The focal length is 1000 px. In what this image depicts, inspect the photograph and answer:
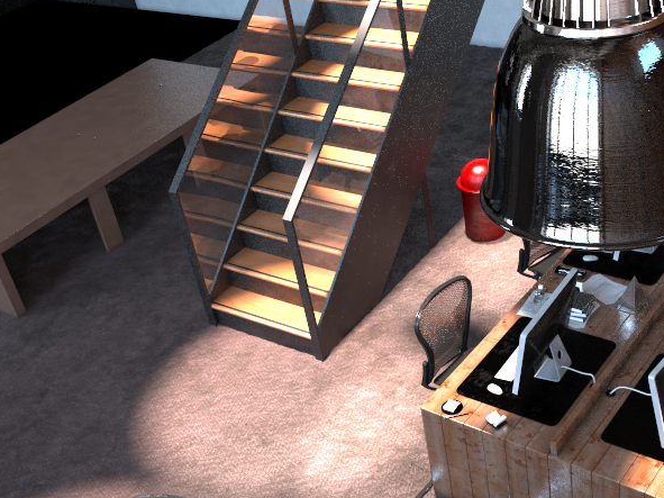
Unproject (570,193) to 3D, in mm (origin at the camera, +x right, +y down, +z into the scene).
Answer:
(389, -90, 1614)

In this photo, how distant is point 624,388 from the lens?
5.77 meters

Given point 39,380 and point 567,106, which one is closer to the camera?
point 567,106

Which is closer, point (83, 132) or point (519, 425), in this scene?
point (519, 425)

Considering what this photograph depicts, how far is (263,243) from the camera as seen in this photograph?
826cm

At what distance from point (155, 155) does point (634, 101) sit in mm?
10086

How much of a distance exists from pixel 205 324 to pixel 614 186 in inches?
275

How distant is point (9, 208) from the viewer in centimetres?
914

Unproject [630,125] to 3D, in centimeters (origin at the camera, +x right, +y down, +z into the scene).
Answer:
(46, -19, 154)

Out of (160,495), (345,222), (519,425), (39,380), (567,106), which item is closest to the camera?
(567,106)

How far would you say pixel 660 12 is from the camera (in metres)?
1.53

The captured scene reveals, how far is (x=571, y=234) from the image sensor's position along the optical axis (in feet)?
5.38

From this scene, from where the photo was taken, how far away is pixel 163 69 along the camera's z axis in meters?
11.4

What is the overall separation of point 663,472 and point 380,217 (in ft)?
11.2

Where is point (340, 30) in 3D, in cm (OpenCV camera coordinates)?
(8, -182, 846)

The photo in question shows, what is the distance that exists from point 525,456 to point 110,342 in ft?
13.4

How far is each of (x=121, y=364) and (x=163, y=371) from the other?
1.32ft

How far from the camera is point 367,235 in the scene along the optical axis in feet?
25.8

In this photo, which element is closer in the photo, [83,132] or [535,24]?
[535,24]

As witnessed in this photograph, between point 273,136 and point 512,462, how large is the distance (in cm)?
386

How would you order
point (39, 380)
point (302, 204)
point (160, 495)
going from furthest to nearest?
1. point (39, 380)
2. point (302, 204)
3. point (160, 495)

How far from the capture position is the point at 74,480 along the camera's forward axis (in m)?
7.05

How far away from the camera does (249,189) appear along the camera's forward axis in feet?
27.4
